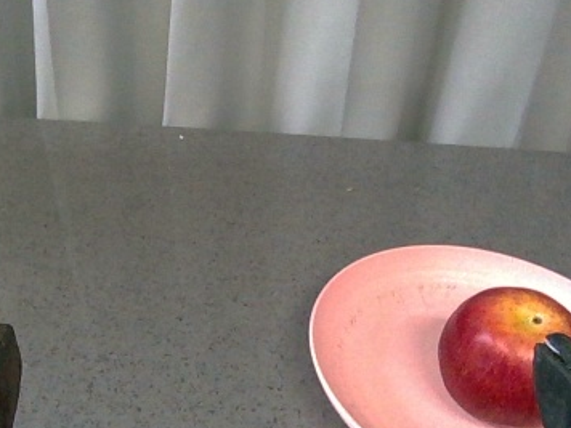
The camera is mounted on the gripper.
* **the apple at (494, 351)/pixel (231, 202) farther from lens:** Pixel (231, 202).
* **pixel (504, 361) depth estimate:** 14.4 inches.
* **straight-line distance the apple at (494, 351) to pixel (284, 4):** 17.3 inches.
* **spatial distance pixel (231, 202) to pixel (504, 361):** 12.2 inches.
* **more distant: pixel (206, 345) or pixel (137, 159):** Pixel (137, 159).
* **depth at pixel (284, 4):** 26.5 inches.
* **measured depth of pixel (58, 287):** 18.8 inches.
